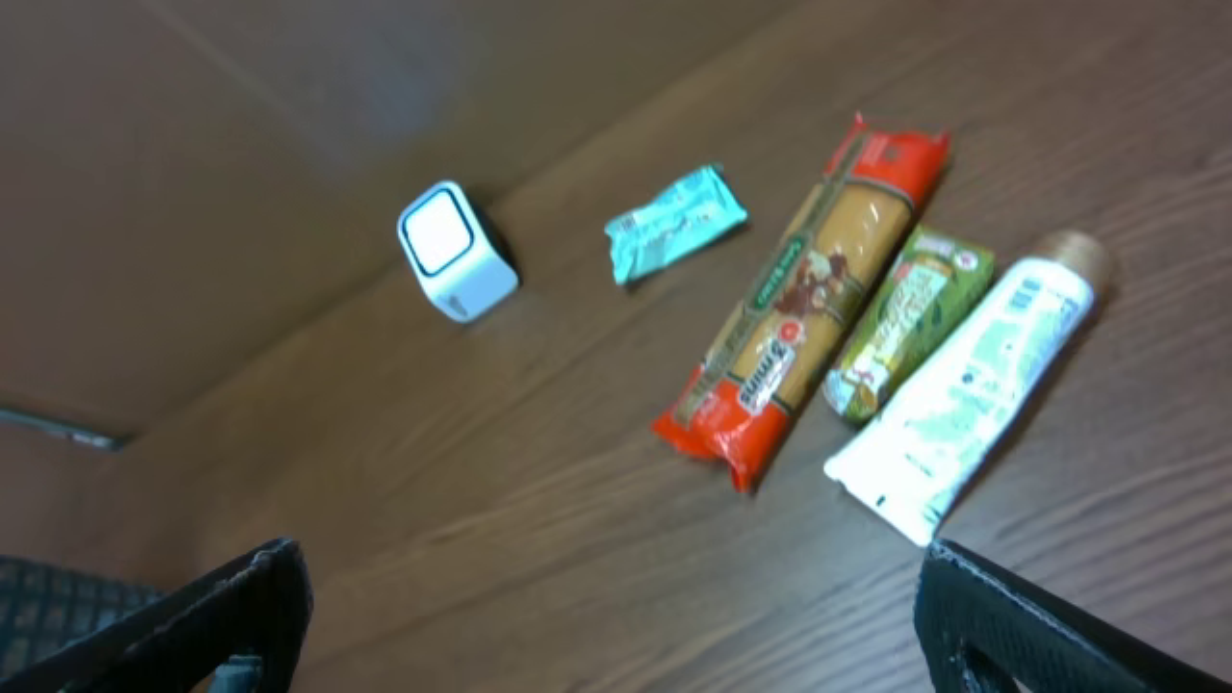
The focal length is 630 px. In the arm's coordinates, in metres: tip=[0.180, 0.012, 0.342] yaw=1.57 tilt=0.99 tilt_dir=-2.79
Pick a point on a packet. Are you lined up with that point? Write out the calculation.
Packet: at (728, 420)
Going straight down, the gripper lands at: (890, 643)
Offset right in the image ≈ -0.079 m
Offset up in the image ≈ 0.146 m
Image right, in the arm's axes = (cos(yaw), sin(yaw)) = (cos(1.57), sin(1.57)) = (0.001, 1.000)
Image up, in the arm's axes = (-sin(yaw), cos(yaw)) = (-1.000, 0.001)
Move = offset right * image right + offset up * image up = -0.079 * (0.001, 1.000) + 0.146 * (-1.000, 0.001) = (-0.146, -0.079) m
Target = tip + move = (0.180, 0.012) + (-0.146, -0.079) = (0.034, -0.067) m
Length of the move = sqrt((-0.146)^2 + (-0.079)^2) = 0.166 m
Lined up (within 0.02 m)? 0.166 >= 0.02, so no
